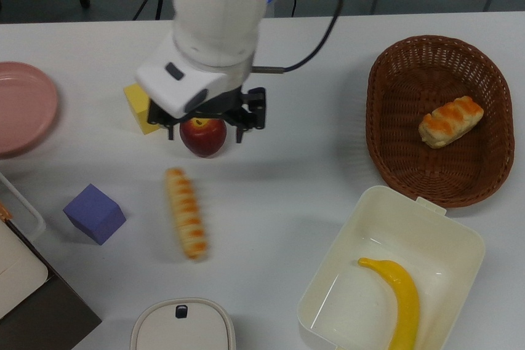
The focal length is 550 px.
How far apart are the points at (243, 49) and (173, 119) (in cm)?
18.3
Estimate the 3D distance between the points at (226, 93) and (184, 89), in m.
0.069
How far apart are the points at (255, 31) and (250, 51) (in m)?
0.020
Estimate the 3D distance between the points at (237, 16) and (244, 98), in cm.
19.5
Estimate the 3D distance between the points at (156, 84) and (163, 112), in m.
0.155
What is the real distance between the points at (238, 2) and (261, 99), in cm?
21.1
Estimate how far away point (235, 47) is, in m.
0.531
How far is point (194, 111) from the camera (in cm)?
66.8
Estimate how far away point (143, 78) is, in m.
0.554
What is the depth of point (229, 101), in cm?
62.8
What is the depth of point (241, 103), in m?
0.676
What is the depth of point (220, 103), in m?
0.624
